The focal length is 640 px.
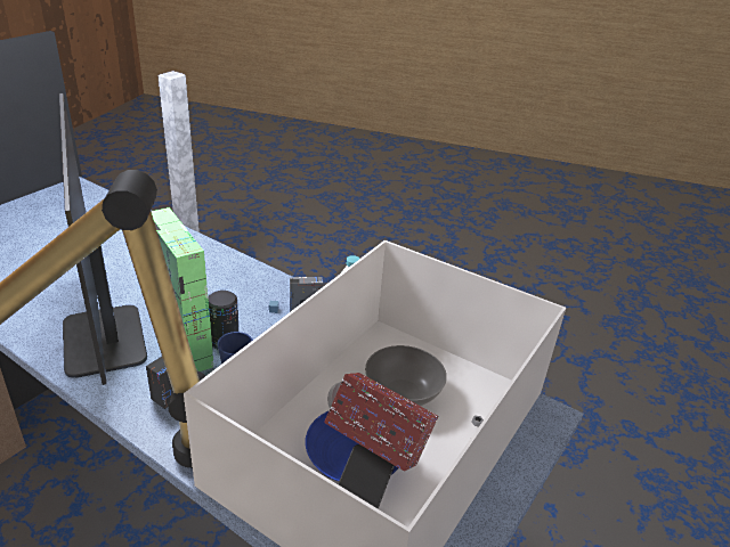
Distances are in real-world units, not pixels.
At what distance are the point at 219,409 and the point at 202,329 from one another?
25.6 cm

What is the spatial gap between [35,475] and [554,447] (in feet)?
5.282

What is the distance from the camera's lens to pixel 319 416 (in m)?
1.199

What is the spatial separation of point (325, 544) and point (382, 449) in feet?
0.638

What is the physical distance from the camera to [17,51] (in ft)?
5.777

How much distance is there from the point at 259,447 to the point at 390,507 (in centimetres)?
29.8

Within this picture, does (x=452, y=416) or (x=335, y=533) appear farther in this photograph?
(x=452, y=416)

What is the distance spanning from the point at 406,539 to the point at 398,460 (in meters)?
0.247

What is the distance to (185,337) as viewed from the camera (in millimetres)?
1006

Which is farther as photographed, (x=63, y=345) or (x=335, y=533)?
(x=63, y=345)

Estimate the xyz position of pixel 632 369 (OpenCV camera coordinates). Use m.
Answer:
(1.055, 0.382, 2.622)

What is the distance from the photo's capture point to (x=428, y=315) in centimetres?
143.0

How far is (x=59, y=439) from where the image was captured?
209.7 cm

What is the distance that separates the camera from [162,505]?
192.0cm

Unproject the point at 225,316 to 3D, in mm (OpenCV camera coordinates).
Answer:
(-297, 91, 1344)

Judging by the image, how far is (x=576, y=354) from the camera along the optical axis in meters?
2.675

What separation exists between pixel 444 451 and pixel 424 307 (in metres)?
0.340

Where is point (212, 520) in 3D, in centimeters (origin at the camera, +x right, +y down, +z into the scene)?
(-45.6, 74.0, 189.3)

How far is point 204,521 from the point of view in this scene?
1.888 metres

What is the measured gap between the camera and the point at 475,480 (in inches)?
42.20
